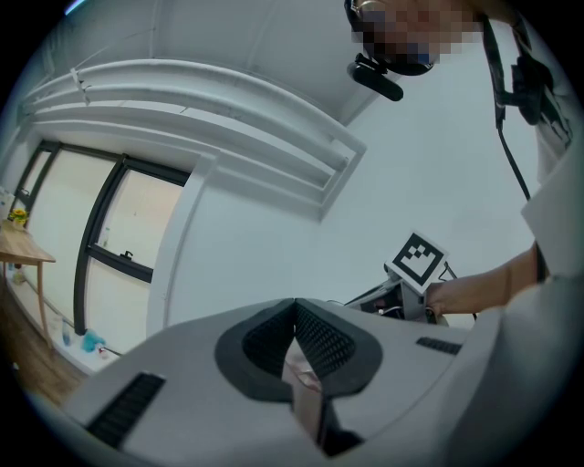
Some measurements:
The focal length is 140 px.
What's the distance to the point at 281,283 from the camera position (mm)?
The camera is 886 mm from the point at 281,283.
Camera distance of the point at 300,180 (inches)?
About 46.3 in from the camera.
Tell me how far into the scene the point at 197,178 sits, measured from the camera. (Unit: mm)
The camera is 743 mm from the point at 197,178.
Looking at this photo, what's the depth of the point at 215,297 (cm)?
Maybe 68.5 cm.
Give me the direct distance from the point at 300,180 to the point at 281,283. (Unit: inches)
I get 34.2 in.
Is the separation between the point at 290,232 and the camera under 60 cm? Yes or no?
no
